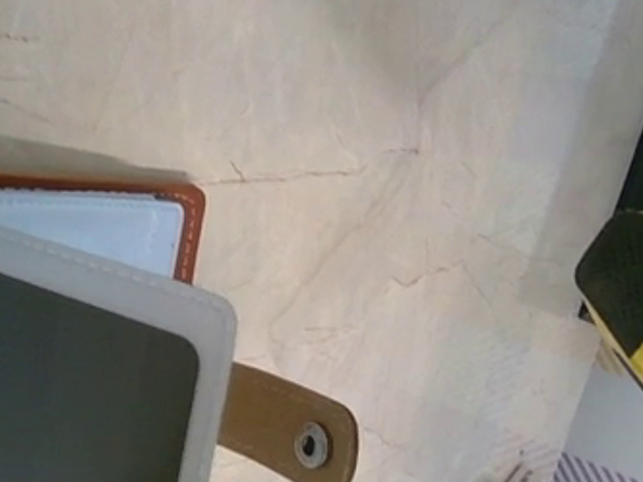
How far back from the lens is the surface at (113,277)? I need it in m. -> 0.08 meters
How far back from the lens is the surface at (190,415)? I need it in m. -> 0.08 meters
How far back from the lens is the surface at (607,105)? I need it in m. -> 0.47 meters
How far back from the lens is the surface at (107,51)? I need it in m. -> 0.14 meters
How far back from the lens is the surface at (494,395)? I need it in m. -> 0.44 meters
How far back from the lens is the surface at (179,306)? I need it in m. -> 0.08 meters
